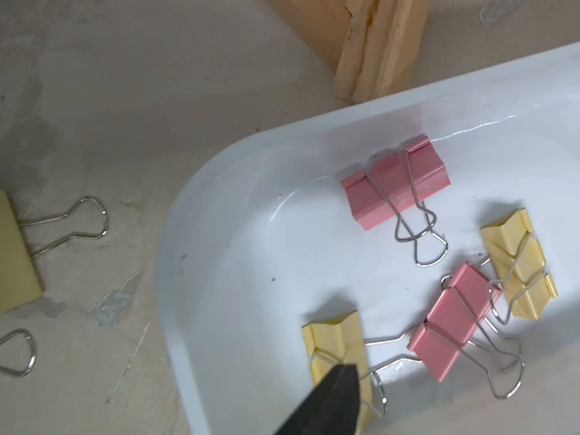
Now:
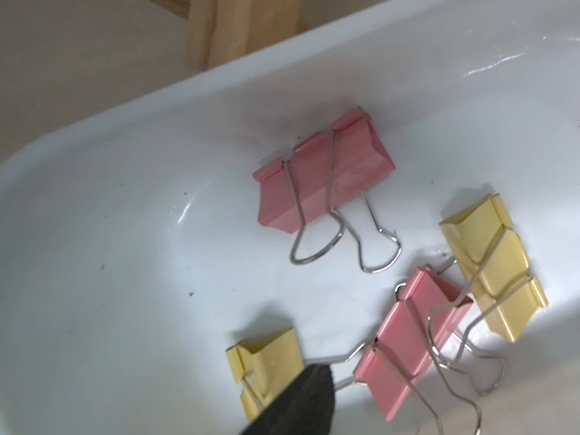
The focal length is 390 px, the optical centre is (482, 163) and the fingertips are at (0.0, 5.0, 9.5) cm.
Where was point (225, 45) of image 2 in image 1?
[376, 84]
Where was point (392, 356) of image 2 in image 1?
[442, 331]
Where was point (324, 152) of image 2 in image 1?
[400, 168]
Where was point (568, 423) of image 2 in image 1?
[573, 388]
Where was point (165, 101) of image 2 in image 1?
[320, 124]
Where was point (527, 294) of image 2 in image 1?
[543, 286]
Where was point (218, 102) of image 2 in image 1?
[353, 127]
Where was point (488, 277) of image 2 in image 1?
[520, 268]
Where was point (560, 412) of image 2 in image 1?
[567, 380]
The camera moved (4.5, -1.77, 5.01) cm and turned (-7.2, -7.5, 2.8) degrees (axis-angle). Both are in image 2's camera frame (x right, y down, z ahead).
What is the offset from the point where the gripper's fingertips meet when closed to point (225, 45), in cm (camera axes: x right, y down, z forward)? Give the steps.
In image 1: (376, 84)
Lens distortion: small
Without the rotation = (376, 84) rotated by (7.2, 7.5, -2.8) degrees = (422, 38)
Shift in x = 422 - 225 = 197 px
Pixels from centre = 422 - 482 = -60 px
Depth = (focal length · move right - pixels from centre · move ahead) / shift = (390 · 4.5 - (-60) · 5.01) / 197 = (1755 - (-300.6)) / 197 = 2055.6 / 197 = 10.4 cm
Right of the camera ≈ -6.8 cm
Down from the camera ≈ -3.0 cm
From the fingertips = (right, down, depth) - fingertips = (-6.8, -3.0, 10.4) - (0.0, 5.0, 9.5) = (-6.8, -8.0, 0.9) cm
Between the fingers? no
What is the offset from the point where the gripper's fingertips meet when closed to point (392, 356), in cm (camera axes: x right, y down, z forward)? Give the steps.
In image 1: (442, 331)
Lens distortion: small
Without the rotation = (442, 331) rotated by (7.2, 7.5, -2.8) degrees = (501, 276)
Shift in x = 501 - 392 = 109 px
Pixels from centre = 501 - 482 = 19 px
Depth = (focal length · move right - pixels from centre · move ahead) / shift = (390 · 4.5 - 19 · 5.01) / 109 = (1755 - 95.19) / 109 = 1659.81 / 109 = 15.2 cm
Right of the camera ≈ -3.5 cm
Down from the camera ≈ 7.0 cm
From the fingertips = (right, down, depth) - fingertips = (-3.5, 7.0, 15.2) - (0.0, 5.0, 9.5) = (-3.5, 2.0, 5.7) cm
Between the fingers? no
